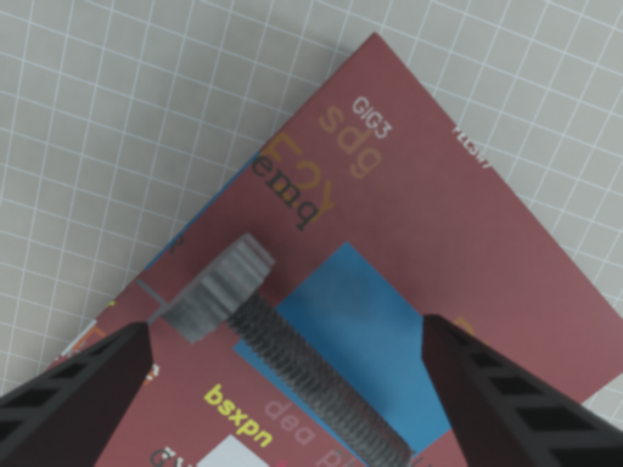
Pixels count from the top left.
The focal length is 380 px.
Does reaching the point at <528, 140> mean moving the hand left or right? Answer: right
Horizontal and vertical move so the jaws point at the book? Answer: 2.0 cm to the right / 1.2 cm up
End effector frame, image vertical: up or down toward the point at <443, 270>? Answer: up
